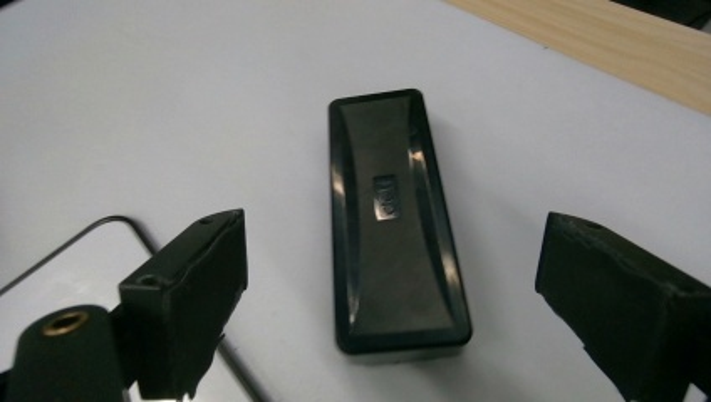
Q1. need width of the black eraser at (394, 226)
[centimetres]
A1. About 4.7 centimetres.

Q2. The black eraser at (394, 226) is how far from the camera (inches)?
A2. I'd estimate 5.8 inches.

